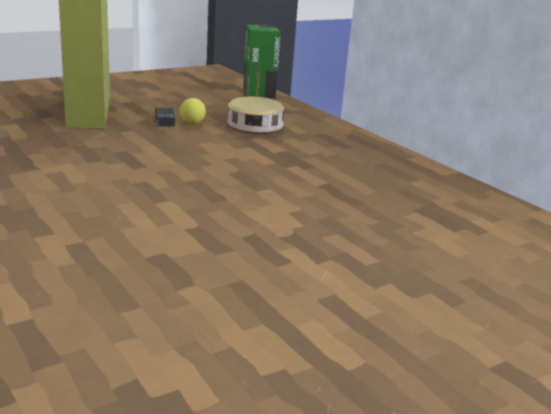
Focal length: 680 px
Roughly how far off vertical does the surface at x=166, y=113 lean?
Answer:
Approx. 89 degrees.
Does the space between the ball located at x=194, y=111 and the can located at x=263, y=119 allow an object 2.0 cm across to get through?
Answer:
Yes.
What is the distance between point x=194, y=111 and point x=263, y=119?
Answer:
Approx. 10.4 cm.
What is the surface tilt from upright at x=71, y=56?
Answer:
Approx. 0 degrees.
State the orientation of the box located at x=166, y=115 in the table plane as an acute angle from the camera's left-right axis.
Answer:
Approx. 78 degrees.
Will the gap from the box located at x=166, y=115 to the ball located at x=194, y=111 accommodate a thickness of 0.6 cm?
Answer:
Yes.
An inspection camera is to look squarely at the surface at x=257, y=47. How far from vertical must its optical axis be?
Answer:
Approx. 90 degrees.
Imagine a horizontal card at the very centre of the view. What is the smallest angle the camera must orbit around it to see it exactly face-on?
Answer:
Approx. 66 degrees.
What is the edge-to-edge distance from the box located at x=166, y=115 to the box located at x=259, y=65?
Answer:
Approx. 15.7 cm.
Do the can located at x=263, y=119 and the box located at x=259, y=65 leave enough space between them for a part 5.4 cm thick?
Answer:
Yes.
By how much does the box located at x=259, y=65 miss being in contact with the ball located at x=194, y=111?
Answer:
Approx. 14.2 cm.
